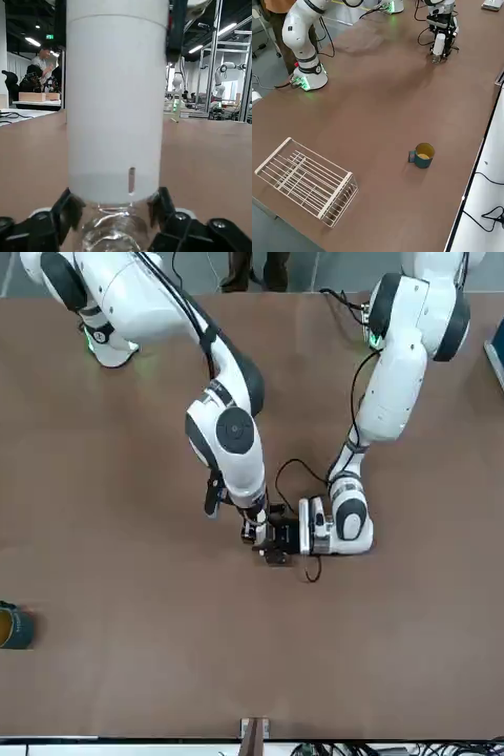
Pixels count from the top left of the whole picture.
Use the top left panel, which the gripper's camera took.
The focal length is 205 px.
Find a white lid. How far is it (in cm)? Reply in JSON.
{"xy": [115, 105], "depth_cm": 10.6}
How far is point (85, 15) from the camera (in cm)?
10.0
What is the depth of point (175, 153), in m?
0.487
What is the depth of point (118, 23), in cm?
9.8
